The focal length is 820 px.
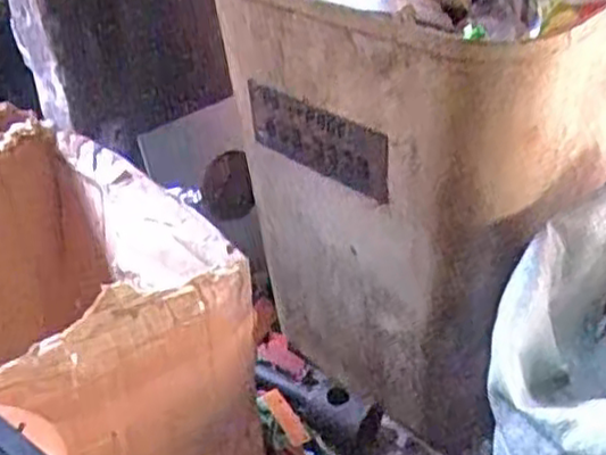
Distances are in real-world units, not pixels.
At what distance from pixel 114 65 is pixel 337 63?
347 mm

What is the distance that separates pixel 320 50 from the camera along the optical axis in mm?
658

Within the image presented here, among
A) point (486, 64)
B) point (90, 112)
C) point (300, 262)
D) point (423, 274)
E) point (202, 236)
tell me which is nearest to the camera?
point (486, 64)

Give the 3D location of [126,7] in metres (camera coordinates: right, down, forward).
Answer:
(-0.171, -0.214, 0.788)

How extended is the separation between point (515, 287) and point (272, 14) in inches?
11.64

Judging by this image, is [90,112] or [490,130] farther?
[90,112]

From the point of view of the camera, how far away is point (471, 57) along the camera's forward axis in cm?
58.4

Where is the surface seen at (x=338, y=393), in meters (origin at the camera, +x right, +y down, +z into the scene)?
(0.039, 0.182, 0.906)

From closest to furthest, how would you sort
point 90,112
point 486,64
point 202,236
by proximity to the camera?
point 486,64
point 202,236
point 90,112

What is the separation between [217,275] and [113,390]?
109mm

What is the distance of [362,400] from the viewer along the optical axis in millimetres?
901

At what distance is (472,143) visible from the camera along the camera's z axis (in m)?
0.64

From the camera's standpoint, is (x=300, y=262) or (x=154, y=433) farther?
(x=300, y=262)

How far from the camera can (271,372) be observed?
0.95 metres

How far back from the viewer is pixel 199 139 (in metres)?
1.08

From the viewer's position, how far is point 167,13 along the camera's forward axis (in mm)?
823

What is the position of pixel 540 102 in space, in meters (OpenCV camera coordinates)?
(0.171, -0.090, 0.604)

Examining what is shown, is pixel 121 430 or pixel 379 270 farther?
pixel 379 270

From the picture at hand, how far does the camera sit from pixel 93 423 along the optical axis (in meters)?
0.58

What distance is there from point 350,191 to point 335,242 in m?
0.08

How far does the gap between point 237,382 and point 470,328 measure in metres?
0.25

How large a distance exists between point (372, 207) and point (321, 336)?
21.4 centimetres

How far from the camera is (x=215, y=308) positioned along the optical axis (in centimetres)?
58.6
